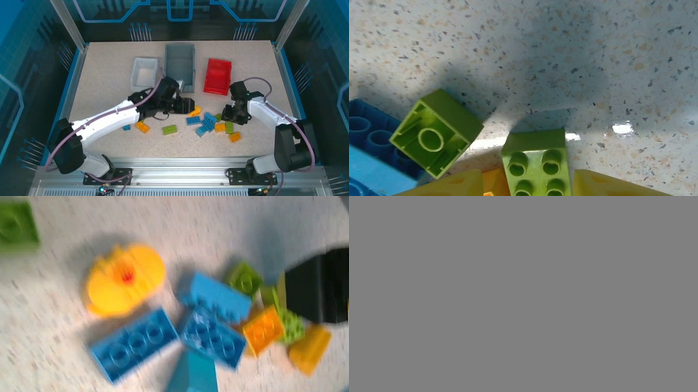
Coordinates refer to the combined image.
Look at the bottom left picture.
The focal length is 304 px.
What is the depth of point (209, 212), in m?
0.306
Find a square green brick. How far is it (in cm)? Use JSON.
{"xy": [5, 224], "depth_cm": 19.4}
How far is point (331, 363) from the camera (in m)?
0.387
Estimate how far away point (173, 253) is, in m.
0.281
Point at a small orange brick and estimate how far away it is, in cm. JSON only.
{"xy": [261, 330], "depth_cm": 30.1}
